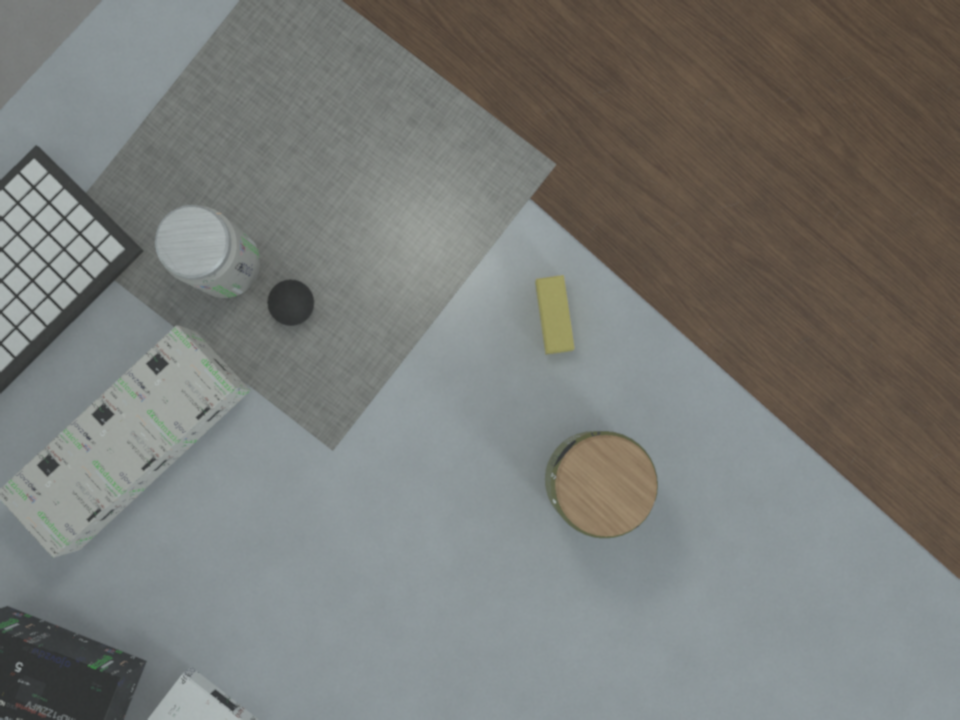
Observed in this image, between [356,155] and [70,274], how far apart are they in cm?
26.6

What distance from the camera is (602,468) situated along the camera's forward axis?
3.122 ft

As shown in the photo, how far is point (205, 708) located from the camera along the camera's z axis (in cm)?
103.7

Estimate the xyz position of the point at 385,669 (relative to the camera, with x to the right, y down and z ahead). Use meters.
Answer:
(-0.081, 0.264, 1.068)

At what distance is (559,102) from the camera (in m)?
1.92

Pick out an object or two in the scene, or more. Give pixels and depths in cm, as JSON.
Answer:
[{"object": "block", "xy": [554, 314], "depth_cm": 105.7}, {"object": "box", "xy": [122, 442], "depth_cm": 101.1}]

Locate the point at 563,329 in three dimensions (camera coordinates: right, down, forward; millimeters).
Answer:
(71, -26, 1056)

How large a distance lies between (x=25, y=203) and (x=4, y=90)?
66.4 centimetres

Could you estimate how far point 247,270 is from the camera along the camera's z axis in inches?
40.85

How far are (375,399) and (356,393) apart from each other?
0.02 meters

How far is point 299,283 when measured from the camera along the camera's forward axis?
1.06 m

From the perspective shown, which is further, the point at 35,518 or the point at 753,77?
the point at 753,77

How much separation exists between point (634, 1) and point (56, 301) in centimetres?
116.2

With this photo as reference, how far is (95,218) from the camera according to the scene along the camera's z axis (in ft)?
3.53

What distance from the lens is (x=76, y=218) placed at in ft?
3.52

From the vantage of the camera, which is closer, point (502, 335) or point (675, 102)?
point (502, 335)

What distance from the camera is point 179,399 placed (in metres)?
1.01

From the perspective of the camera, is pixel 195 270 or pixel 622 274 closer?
pixel 195 270
